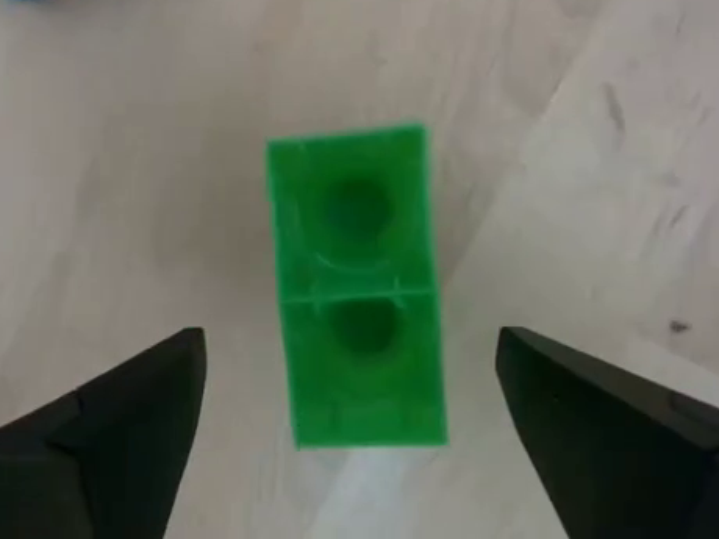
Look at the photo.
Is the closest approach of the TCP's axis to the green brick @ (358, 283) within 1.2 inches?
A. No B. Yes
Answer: B. Yes
